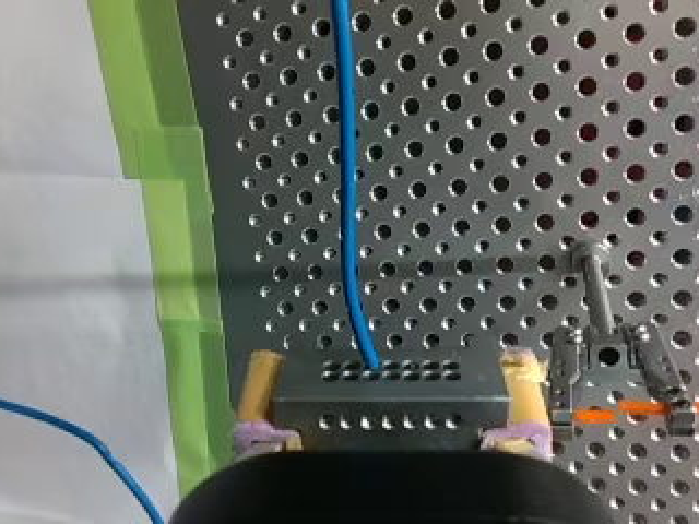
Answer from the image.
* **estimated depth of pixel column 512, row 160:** 31 cm
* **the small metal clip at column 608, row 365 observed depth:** 20 cm
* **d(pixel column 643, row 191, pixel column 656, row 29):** 7 cm
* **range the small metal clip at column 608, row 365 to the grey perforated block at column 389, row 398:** 11 cm
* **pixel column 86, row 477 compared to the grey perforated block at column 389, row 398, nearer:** the grey perforated block at column 389, row 398
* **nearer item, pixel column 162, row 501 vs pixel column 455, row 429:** pixel column 455, row 429
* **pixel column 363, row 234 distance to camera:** 34 cm
